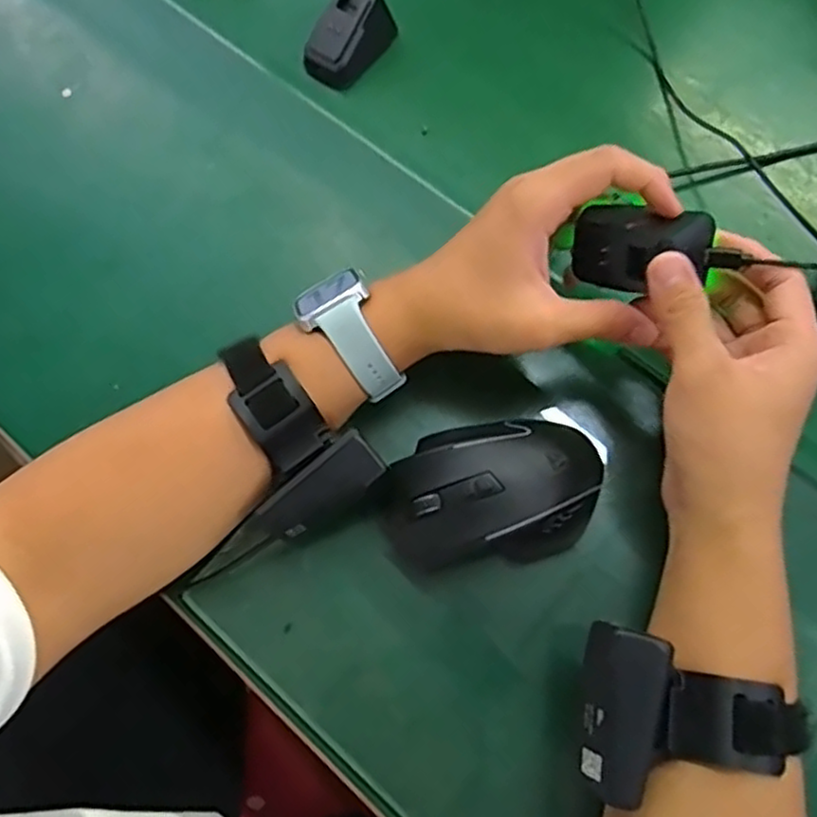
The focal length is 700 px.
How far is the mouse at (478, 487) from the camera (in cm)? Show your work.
Edge pixels: (379, 506), (603, 482)
Actual size: about 11.9 cm
Size in the image = sqrt((603 - 379)^2 + (506 - 482)^2) = 225 px
Depth = focal length * actual size / size in the image = 700 * 11.9 / 225 = 37.0 cm
